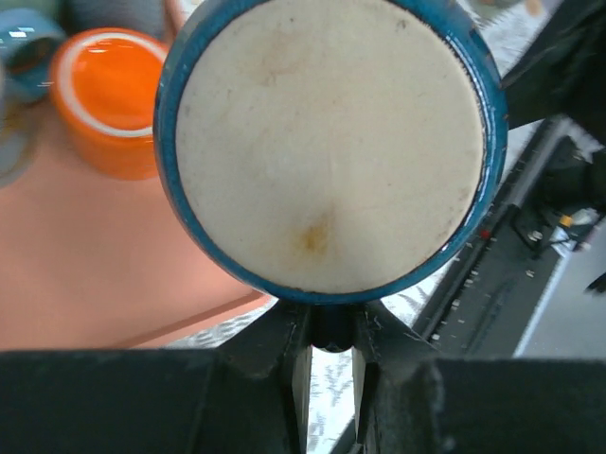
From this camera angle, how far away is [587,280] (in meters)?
0.582

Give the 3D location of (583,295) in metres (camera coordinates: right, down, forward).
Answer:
(0.423, 0.103, 0.574)

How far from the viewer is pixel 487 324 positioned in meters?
0.496

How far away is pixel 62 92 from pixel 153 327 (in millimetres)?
185

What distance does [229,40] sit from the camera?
0.077 m

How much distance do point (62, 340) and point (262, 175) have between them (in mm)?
304

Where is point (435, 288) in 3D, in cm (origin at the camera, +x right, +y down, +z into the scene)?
(15.8, 7.3, 47.4)

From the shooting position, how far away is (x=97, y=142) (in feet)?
0.881

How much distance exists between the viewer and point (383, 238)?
8.7cm

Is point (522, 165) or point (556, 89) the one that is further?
point (522, 165)

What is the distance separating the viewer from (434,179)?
0.263ft

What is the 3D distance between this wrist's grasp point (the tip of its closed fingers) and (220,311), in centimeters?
21.7

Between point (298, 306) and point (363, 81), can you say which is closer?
point (363, 81)

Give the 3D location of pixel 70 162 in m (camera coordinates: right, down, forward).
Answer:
(-0.181, -0.051, 0.333)

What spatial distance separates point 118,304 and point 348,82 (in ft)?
1.029

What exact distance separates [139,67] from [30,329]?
0.204m

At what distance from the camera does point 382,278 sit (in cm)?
9.2

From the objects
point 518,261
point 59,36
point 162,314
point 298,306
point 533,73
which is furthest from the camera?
point 518,261

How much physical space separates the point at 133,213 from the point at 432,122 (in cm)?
31.5

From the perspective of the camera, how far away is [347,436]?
1.349 ft

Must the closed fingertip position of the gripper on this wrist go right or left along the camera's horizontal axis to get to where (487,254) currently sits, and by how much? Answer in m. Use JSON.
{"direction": "right", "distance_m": 0.229}

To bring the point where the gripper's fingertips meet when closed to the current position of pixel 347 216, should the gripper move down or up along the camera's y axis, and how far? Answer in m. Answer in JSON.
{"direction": "up", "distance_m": 0.023}

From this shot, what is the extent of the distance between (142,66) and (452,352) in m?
0.428

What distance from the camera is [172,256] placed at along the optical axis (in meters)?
0.353

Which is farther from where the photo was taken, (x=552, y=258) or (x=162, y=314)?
(x=552, y=258)

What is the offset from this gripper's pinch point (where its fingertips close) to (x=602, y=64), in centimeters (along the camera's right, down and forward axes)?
(13.7, -10.1, 3.9)

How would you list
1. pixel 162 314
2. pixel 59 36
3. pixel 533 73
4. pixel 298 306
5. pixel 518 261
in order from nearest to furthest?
pixel 298 306
pixel 533 73
pixel 59 36
pixel 162 314
pixel 518 261
